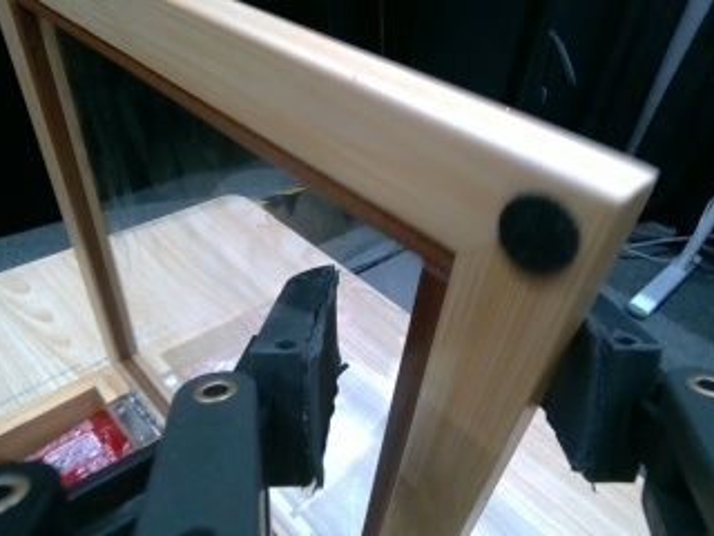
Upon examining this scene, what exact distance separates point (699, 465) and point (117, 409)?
0.30m

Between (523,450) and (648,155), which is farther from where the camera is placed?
(648,155)

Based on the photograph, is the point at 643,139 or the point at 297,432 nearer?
the point at 297,432

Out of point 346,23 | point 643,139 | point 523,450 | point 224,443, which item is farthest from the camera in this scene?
point 643,139

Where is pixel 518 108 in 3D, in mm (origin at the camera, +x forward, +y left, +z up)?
(1389, -475, 467)

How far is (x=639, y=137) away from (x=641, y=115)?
0.09 metres

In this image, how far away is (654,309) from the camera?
146.2 cm

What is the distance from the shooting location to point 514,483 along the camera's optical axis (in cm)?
34.2

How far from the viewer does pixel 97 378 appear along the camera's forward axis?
11.74 inches

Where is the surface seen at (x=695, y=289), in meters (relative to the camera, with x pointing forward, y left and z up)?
(1.586, -1.166, -0.074)

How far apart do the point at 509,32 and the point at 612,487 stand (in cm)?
126.0

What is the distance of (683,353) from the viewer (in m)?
1.34

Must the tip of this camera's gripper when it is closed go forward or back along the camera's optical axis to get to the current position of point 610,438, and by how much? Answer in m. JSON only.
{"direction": "back", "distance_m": 0.040}

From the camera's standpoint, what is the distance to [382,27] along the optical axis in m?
1.36

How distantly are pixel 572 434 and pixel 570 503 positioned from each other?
315 mm

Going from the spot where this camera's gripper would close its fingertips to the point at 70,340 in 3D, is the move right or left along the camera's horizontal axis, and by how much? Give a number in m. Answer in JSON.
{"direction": "left", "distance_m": 0.250}

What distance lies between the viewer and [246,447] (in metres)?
0.06

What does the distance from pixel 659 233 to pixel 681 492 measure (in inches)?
82.85

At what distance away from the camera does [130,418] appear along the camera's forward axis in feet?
0.92

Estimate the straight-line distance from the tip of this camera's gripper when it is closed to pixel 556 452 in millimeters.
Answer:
317

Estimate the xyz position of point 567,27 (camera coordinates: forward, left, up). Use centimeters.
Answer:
(134.3, -60.5, 68.7)

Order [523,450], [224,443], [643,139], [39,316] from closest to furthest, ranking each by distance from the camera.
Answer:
[224,443] < [523,450] < [39,316] < [643,139]

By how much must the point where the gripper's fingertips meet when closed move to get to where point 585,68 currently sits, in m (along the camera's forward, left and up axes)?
(1.510, -0.777, 0.698)

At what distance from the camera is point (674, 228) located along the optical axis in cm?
182.6

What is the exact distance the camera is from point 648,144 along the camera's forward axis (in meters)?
1.73

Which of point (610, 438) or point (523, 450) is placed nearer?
point (610, 438)

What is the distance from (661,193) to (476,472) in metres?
2.09
